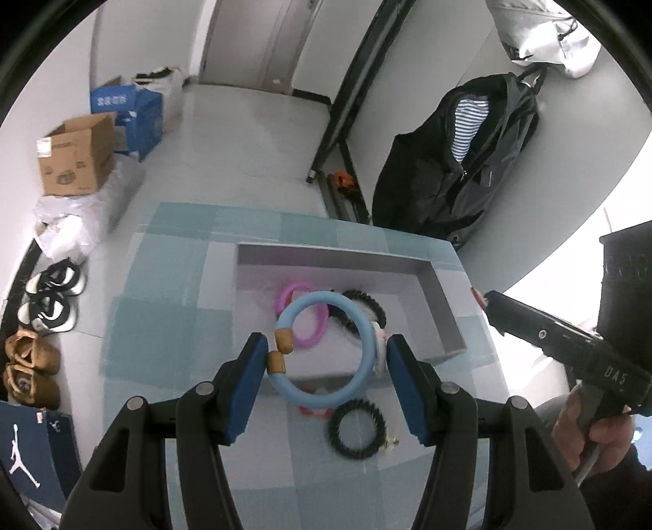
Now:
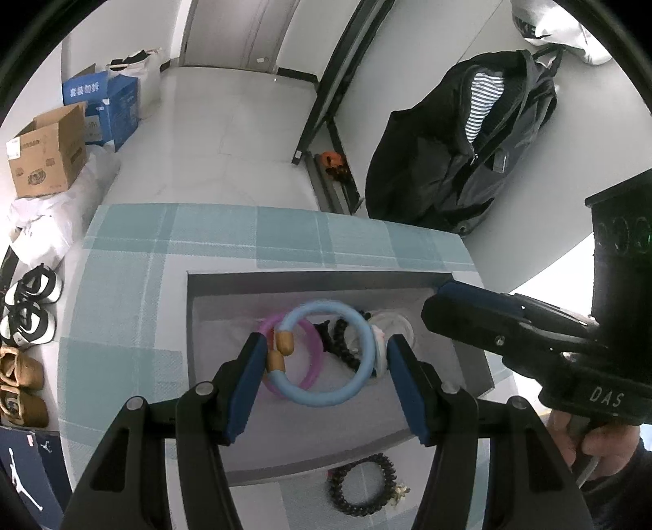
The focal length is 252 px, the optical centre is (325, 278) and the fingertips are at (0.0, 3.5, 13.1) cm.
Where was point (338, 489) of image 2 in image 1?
[336, 429]
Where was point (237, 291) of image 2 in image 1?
[270, 263]
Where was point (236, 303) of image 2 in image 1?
[269, 273]
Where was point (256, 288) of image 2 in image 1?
[287, 262]
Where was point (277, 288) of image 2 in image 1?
[300, 263]
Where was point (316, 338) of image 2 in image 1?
[324, 305]
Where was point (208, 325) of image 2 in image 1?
[243, 293]
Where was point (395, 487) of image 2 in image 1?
[385, 437]
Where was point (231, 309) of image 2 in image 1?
[264, 278]
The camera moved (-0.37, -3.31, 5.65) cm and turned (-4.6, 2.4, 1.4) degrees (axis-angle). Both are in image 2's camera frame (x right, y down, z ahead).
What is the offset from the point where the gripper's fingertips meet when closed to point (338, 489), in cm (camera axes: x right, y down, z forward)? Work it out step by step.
In image 1: (336, 429)
Lens distortion: too large to triangulate
Depth by eye ≈ 12.0 cm
Right of the camera ≈ 0.8 cm
Down from the camera ≈ 13.7 cm
Offset = (right, down, depth) − fingertips = (0.8, 13.7, 12.0) − (0.0, 3.5, 13.1) = (0.8, 10.2, -1.1) cm
Between the fingers? no
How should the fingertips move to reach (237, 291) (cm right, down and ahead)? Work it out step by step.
In image 1: (270, 263)
Lens distortion: small
With the camera's turn undone = (270, 263) rotated by (4.6, -2.4, -1.4) degrees = (258, 244)
Shift in y = 244 − 291 = -47 px
Pixels from centre = 244 − 278 = -34 px
Depth = (focal length × move down − pixels from centre × move ahead) ÷ shift = (252 × (-3.31) − (-34) × 5.65) ÷ (-47) = (-834.12 − (-192.1)) ÷ (-47) = -642.02 ÷ (-47) = 13.7 cm
Right of the camera ≈ -5.0 cm
Down from the camera ≈ 0.7 cm
Offset = (right, down, depth) − fingertips = (-5.0, 0.7, 13.7) − (0.0, 3.5, 13.1) = (-5.0, -2.8, 0.6) cm
Between the fingers? no
